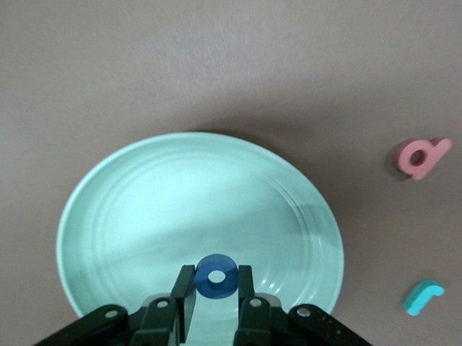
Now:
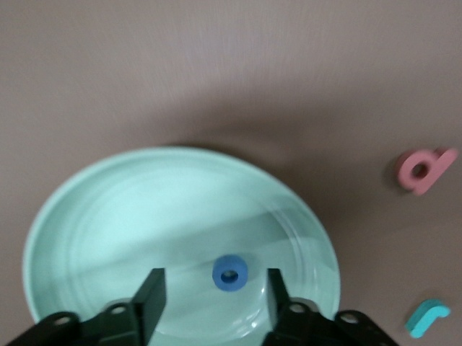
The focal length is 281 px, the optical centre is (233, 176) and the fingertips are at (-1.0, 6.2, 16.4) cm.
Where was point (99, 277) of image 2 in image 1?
[127, 266]
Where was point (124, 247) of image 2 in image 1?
[149, 235]
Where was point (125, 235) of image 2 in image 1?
[150, 221]
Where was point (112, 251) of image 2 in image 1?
[137, 239]
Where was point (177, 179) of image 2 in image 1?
[197, 163]
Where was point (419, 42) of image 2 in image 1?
[418, 39]
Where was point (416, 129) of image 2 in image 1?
[414, 120]
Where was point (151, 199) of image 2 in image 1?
[173, 183]
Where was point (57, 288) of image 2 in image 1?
[89, 276]
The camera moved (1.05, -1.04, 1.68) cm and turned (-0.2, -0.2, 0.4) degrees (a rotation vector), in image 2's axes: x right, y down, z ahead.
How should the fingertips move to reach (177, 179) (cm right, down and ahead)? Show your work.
In image 1: (197, 163)
Lens distortion: small
Without the rotation = (197, 163) rotated by (0.2, 0.2, -0.4) degrees = (198, 162)
Parallax in x = 198 - 177 = 21 px
Pixels from centre = 198 - 233 = -35 px
Depth = (focal length * move right - pixels from centre * move ahead) / parallax = (281 * 1.05 - (-35) * 1.68) / 21 = (295.05 - (-58.8)) / 21 = 353.85 / 21 = 16.9 cm
Right of the camera = (x - centre x) * depth / focal length = (177 - 233) * 16.9 / 281 = -3.4 cm
Down from the camera = (y - centre y) * depth / focal length = (179 - 176) * 16.9 / 281 = 0.2 cm
From the fingertips = (right, down, depth) - fingertips = (-3.4, 0.2, 16.9) - (-1.0, 6.2, 16.4) = (-2.4, -6.0, 0.5) cm
If I closed now, would that point be between the fingertips? no
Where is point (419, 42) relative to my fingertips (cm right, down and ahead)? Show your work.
In image 1: (418, 39)
Lens distortion: small
Without the rotation = (418, 39) rotated by (0.2, 0.2, -0.4) degrees = (419, 36)
Parallax in y = 36 - 42 = -6 px, too small to triangulate
Estimated depth: about 15.5 cm
Right of the camera: about 10.4 cm
Down from the camera: about -7.5 cm
From the fingertips = (right, down, depth) - fingertips = (10.4, -7.5, 15.5) - (-1.0, 6.2, 16.4) = (11.4, -13.7, -0.9) cm
If I closed now, would that point be between the fingertips? no
